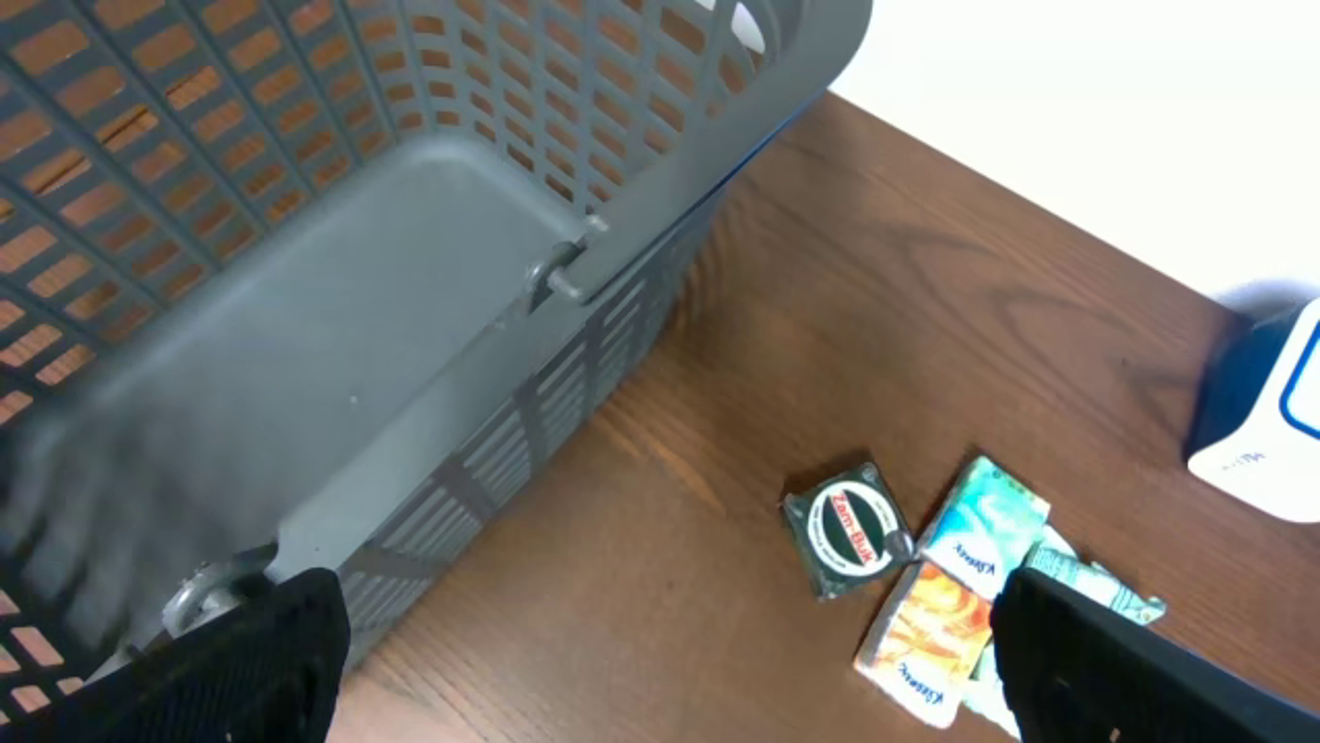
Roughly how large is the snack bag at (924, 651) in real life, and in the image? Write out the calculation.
True span ≈ 7.3 cm
Opposite edges: (895, 699), (964, 588)
Span in the image = √((964 − 895)² + (699 − 588)²) = 131 px
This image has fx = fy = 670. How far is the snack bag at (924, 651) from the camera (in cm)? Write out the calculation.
Distance from the camera = focal length × true span / span in the image = 670 × 7.3 / 131 = 37.3 cm
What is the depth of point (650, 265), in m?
0.25
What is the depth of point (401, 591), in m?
0.30
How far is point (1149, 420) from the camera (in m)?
0.47
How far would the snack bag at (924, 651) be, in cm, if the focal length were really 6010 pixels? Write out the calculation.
Distance from the camera = focal length × true span / span in the image = 6010 × 7.3 / 131 = 334.9 cm
